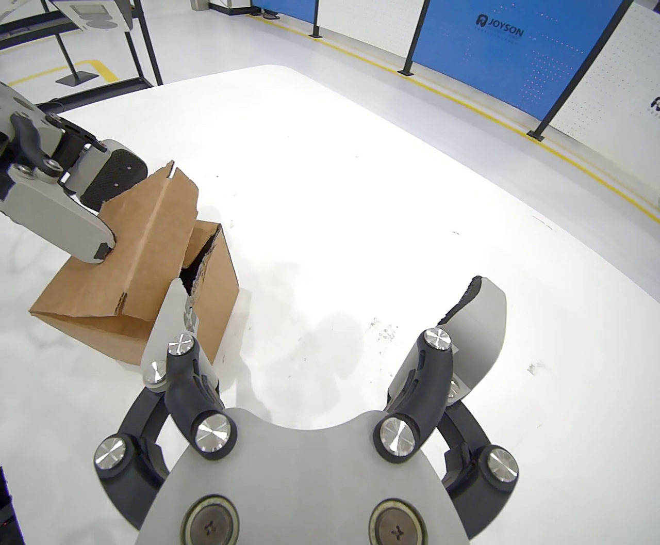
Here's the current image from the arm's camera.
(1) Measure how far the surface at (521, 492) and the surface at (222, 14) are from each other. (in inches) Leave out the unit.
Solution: 200.7
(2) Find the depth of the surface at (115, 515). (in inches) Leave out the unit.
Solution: 5.6
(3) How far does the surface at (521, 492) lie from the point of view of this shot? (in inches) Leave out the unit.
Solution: 6.2
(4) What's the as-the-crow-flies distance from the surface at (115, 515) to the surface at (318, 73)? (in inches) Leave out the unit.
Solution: 113.6
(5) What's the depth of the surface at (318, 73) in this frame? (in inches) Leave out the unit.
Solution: 87.2
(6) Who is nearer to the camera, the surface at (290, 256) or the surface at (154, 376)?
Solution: surface at (154, 376)
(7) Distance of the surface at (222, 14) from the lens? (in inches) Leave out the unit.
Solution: 128.1
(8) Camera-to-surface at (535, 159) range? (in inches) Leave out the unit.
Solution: 66.8
